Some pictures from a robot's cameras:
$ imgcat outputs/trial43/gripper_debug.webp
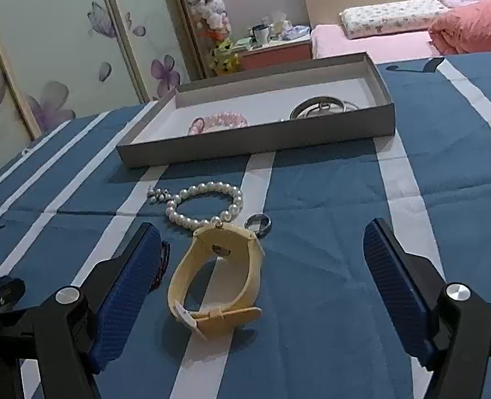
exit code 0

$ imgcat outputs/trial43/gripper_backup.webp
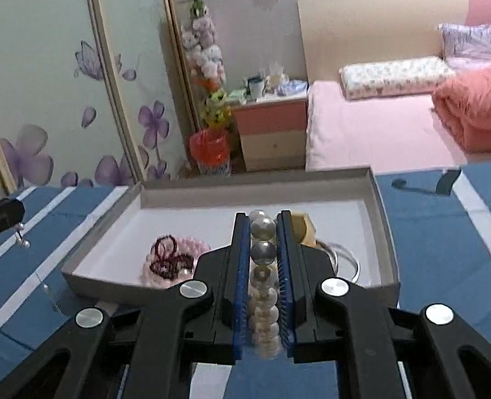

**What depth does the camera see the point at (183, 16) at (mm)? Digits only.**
1988

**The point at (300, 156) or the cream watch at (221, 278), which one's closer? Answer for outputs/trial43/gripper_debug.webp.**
cream watch at (221, 278)

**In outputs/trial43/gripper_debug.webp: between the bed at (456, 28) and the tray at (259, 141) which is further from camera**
bed

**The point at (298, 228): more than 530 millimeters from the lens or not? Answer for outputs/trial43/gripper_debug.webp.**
No.

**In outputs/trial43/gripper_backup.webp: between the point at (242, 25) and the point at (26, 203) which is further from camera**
point at (242, 25)

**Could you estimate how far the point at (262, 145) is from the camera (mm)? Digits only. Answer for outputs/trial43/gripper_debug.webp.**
353

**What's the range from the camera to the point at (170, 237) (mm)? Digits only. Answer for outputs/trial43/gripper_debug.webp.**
286

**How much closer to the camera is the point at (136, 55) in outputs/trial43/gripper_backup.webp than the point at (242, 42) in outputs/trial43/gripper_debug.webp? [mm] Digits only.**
300

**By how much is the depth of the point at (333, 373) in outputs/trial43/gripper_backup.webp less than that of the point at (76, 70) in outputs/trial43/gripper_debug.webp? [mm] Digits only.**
1029

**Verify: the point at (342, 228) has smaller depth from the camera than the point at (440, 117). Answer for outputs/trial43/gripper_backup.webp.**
Yes.

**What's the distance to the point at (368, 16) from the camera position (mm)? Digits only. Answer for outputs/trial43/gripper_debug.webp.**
1624

